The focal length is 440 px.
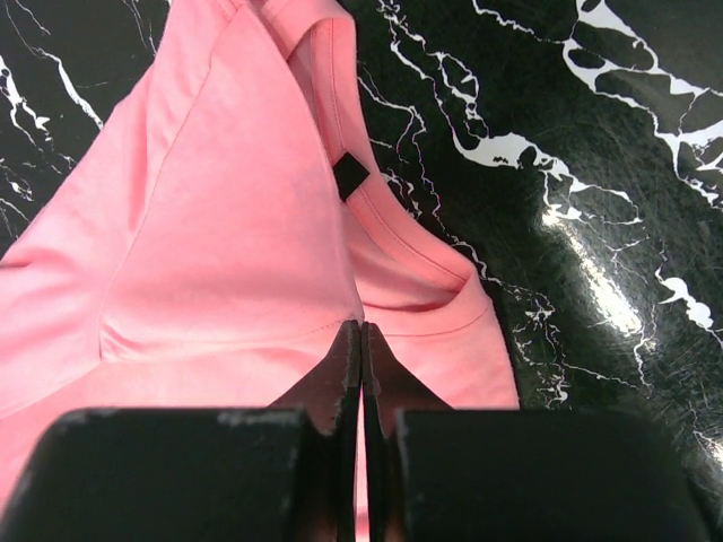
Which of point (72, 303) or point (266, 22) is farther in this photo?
point (72, 303)

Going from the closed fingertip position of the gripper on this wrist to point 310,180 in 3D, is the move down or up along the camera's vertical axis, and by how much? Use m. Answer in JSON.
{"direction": "up", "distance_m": 0.062}

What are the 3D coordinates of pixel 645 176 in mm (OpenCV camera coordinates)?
(118, -42, 185)

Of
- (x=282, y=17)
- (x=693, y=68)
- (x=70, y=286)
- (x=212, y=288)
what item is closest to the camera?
(x=693, y=68)

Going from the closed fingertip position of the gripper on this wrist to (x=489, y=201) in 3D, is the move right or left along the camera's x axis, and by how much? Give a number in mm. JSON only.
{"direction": "right", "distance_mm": 60}

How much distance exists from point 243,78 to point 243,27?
22mm

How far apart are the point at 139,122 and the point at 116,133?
2.0 centimetres

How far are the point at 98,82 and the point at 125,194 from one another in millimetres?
71

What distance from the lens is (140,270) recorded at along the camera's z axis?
24.3cm

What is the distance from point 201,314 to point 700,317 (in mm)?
236

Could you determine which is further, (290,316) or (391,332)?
(391,332)

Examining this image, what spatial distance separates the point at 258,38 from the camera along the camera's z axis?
198 mm

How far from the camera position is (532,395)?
231 millimetres

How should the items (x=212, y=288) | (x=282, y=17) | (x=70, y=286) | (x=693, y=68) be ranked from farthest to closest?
(x=70, y=286) → (x=212, y=288) → (x=282, y=17) → (x=693, y=68)

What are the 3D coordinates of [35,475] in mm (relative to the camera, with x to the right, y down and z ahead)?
(-24, 14, 32)

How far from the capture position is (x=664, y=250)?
19.1 centimetres

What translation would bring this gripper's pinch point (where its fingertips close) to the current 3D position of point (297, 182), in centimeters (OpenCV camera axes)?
(-2.9, -6.2, 5.2)

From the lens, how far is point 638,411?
8.49 inches

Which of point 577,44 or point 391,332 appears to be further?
point 391,332

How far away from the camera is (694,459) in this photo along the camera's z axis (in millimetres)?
214

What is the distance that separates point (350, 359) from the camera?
0.355 ft

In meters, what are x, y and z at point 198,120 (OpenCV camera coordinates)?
(-0.082, -0.077, 0.216)

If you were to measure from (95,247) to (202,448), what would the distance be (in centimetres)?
27.5

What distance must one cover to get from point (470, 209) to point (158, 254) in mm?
165

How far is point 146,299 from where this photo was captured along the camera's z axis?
0.792 ft

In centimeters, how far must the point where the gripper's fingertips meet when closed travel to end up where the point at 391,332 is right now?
8.5

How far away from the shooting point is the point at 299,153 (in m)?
0.199
